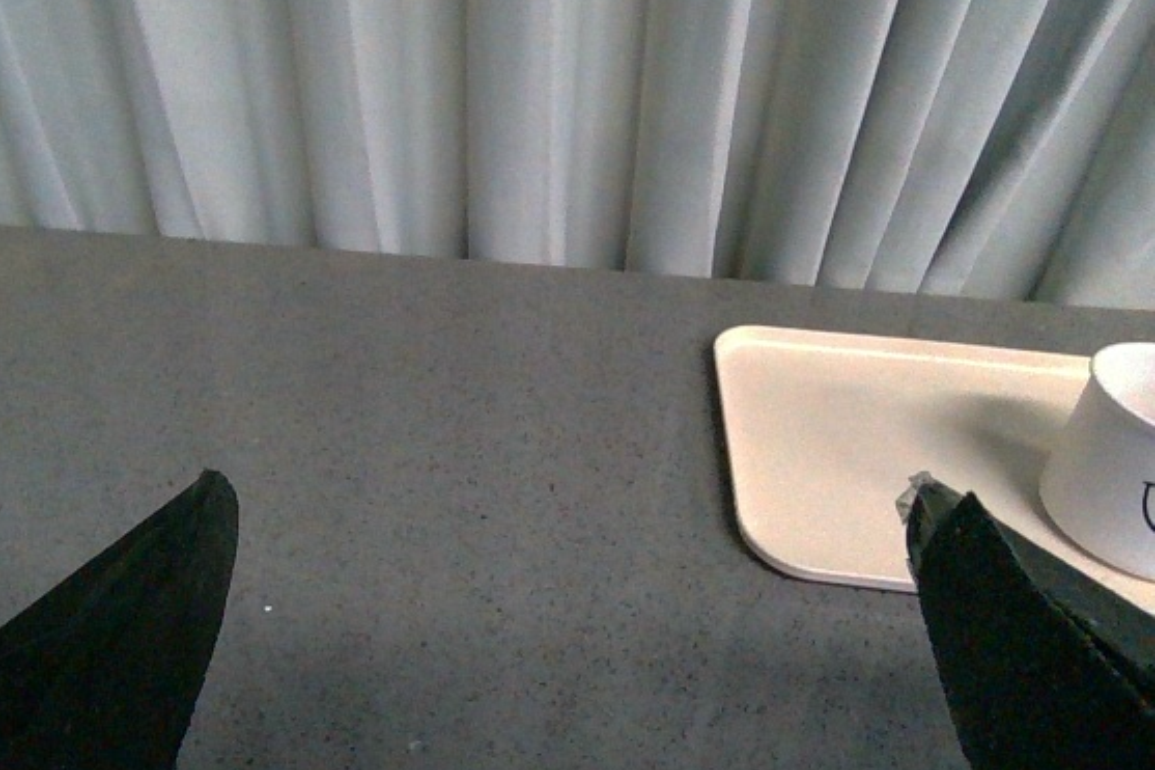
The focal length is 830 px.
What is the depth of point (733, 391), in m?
0.53
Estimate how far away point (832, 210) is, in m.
0.62
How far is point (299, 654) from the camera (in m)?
0.35
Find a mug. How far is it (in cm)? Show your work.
Position in the image: (1108, 451)
Edge pixels: (1096, 353), (1096, 559)
Size in the image = 559 - 353 = 206 px
Actual size ≈ 9.9 cm
Distance from the camera = focal length × actual size / size in the image = 830 × 9.9 / 206 = 39.9 cm
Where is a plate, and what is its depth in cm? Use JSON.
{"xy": [865, 443], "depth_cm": 48.5}
